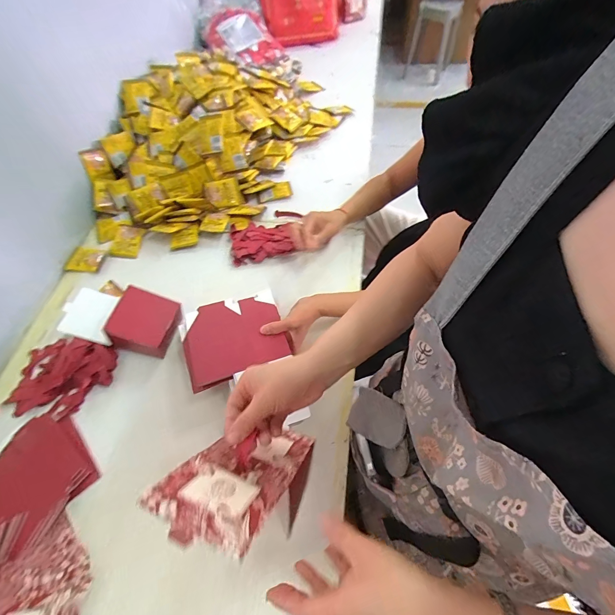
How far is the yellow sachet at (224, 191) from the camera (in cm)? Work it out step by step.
Edge pixels: (205, 197), (240, 188)
Physical size ≈ 9.4 cm
Size in the image = sqrt((240 - 205)^2 + (197 - 188)^2) = 36 px
Focal length ≈ 330 px
Depth = focal length * physical size / size in the image = 330 * 9.4 / 36 = 86.2 cm
